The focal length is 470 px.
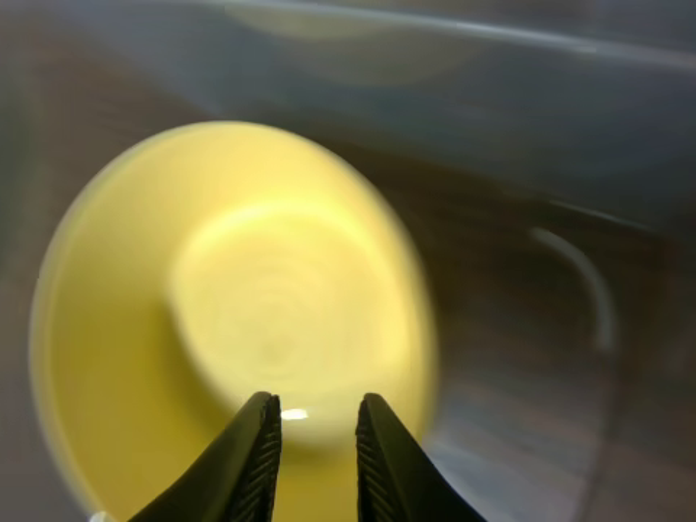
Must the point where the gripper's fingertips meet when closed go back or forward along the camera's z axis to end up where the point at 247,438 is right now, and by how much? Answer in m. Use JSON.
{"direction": "back", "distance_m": 0.018}

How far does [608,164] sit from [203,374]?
0.452 feet

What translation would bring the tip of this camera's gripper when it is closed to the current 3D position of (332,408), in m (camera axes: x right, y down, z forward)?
(0.002, 0.011, 0.050)

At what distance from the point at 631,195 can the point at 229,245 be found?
11.8 cm

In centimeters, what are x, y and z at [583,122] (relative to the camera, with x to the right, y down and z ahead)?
(6.9, -4.1, 14.2)

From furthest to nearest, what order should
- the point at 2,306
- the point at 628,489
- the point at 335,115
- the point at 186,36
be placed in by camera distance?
1. the point at 2,306
2. the point at 186,36
3. the point at 335,115
4. the point at 628,489

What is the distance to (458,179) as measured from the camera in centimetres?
15.2

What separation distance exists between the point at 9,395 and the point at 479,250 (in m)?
0.220

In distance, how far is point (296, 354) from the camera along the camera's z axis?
145mm

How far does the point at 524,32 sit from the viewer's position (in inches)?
5.85

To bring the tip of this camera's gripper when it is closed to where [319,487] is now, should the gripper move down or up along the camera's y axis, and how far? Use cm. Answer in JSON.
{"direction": "down", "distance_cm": 3.1}

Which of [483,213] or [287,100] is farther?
[287,100]

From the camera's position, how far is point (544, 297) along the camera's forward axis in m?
0.143

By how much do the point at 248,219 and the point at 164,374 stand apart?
56 mm

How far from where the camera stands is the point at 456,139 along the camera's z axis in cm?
15.3

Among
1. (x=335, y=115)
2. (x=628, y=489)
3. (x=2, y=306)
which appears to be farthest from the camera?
(x=2, y=306)

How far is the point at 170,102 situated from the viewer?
188mm

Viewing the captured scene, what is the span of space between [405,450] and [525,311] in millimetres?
86

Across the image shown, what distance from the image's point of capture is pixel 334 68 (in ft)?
0.547

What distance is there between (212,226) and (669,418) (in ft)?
0.460

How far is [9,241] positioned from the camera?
21.4 centimetres

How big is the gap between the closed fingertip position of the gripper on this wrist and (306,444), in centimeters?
5.4

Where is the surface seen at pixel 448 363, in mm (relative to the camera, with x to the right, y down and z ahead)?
(31, 32, 150)

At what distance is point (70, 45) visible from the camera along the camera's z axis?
0.207 m

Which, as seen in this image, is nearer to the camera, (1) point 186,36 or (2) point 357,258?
(2) point 357,258

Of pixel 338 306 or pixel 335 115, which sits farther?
pixel 335 115

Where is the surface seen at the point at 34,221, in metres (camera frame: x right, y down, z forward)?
(-0.147, -0.019, 0.209)
